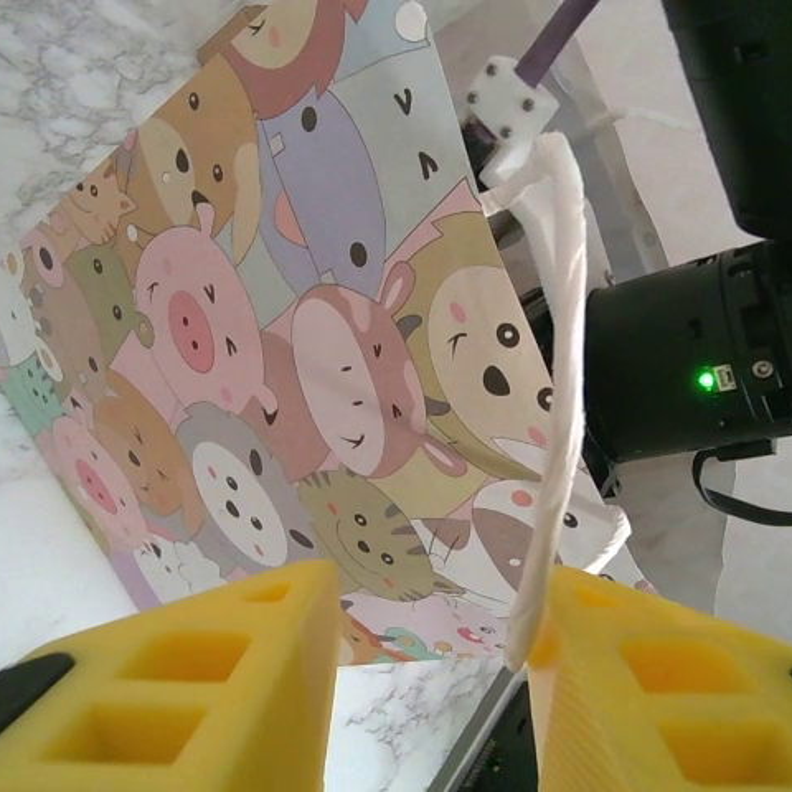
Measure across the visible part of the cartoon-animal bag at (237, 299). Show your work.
Actual size ≈ 18.2 cm
Opposite edges: (169, 99), (363, 662)
Size in pixels = √((363 - 169)² + (662 - 99)²) = 595 px
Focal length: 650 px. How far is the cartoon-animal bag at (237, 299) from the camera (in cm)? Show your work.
Depth = focal length · actual size / size in pixels = 650 · 18.2 / 595 = 19.9 cm
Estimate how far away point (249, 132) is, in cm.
16.0
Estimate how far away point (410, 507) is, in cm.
16.9
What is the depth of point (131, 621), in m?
0.071
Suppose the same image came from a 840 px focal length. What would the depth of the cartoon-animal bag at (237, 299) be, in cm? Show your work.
Depth = focal length · actual size / size in pixels = 840 · 18.2 / 595 = 25.7 cm
